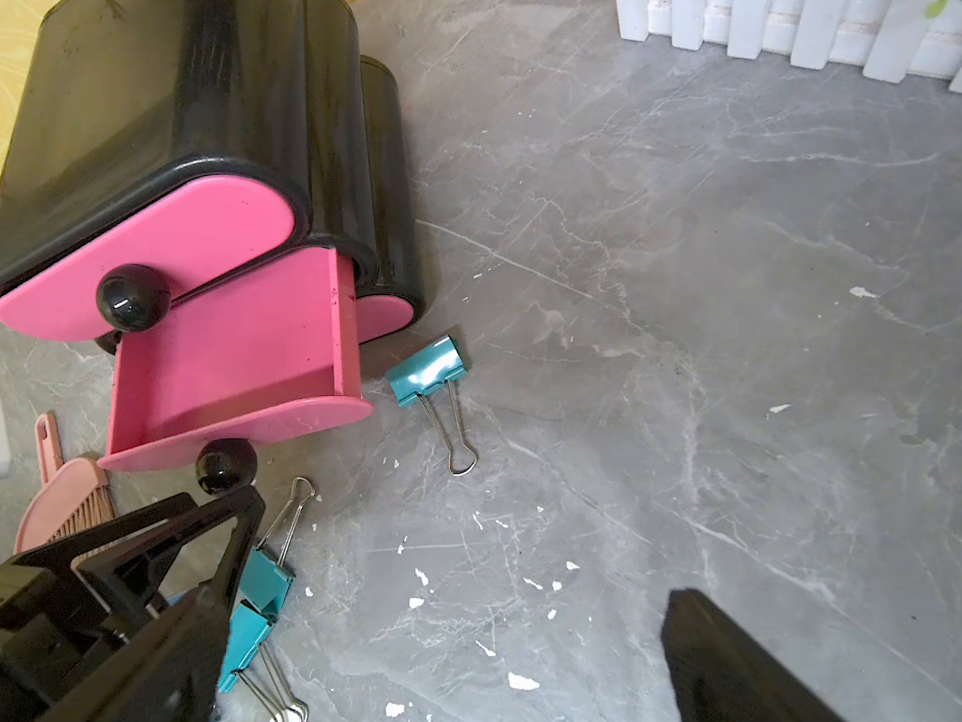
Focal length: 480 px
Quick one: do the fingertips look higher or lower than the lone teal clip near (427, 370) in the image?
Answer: lower
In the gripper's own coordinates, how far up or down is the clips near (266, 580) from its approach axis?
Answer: 192 millimetres down
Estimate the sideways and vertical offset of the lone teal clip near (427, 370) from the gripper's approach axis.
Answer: 6 millimetres to the left; 67 millimetres down
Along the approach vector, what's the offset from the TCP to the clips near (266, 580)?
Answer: approximately 158 millimetres
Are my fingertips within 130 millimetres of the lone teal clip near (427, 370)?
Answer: no
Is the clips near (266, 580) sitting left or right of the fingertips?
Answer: left
